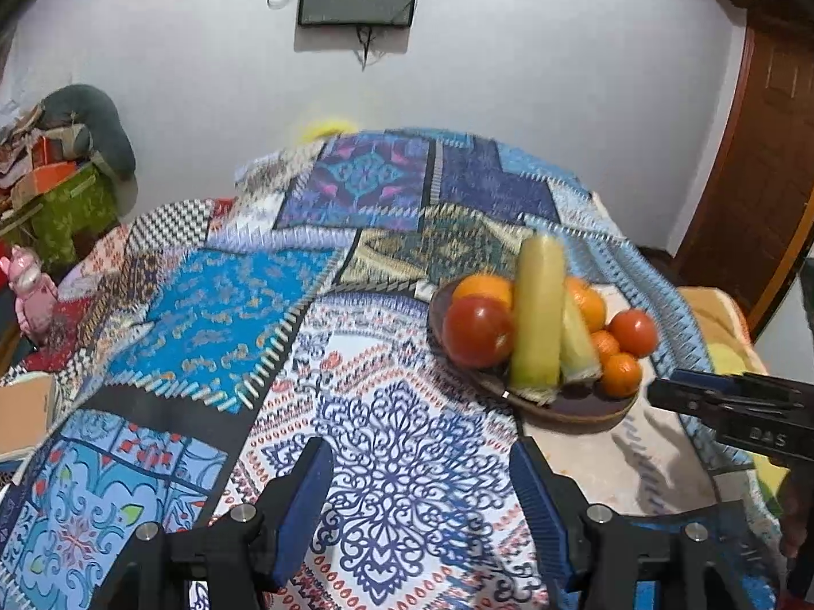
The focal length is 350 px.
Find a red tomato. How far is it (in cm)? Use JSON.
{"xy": [477, 331], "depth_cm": 20.6}
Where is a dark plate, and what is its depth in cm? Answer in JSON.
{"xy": [586, 407], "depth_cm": 24.3}
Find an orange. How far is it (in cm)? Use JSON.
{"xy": [621, 378], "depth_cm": 24.3}
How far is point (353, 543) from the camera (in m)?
0.148
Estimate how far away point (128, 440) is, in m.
0.166
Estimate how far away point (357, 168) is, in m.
0.498
